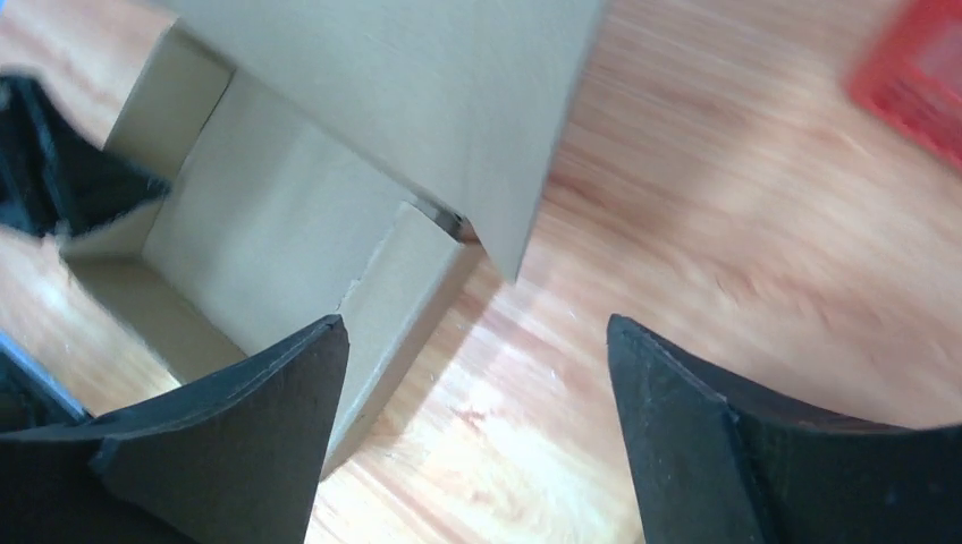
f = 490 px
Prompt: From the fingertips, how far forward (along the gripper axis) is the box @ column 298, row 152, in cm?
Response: around 21.9 cm

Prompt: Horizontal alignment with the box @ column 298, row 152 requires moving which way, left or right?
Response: left

